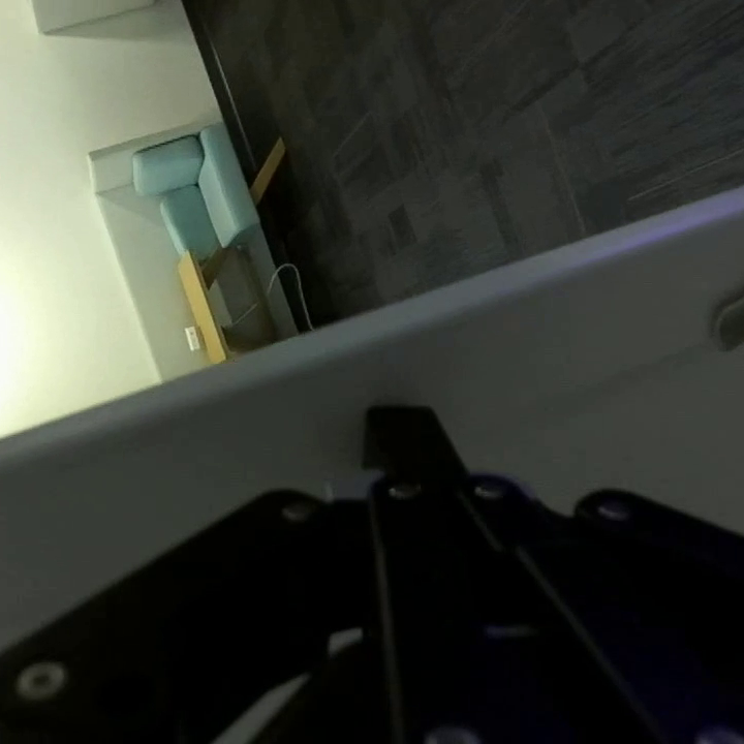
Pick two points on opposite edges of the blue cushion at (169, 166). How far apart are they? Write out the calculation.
Real size ≈ 33.7 cm
Edge pixels: (133, 176), (203, 157)
Size in the image = √((203 - 133)² + (176 - 157)²) = 73 px
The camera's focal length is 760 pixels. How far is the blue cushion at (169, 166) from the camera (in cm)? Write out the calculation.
Distance = focal length × real size / size in the image = 760 × 33.7 / 73 = 350.8 cm
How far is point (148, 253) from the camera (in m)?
3.753
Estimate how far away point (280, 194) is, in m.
3.763
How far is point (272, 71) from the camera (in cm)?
342.6
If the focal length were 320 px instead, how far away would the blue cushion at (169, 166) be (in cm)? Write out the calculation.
Distance = focal length × real size / size in the image = 320 × 33.7 / 73 = 147.7 cm
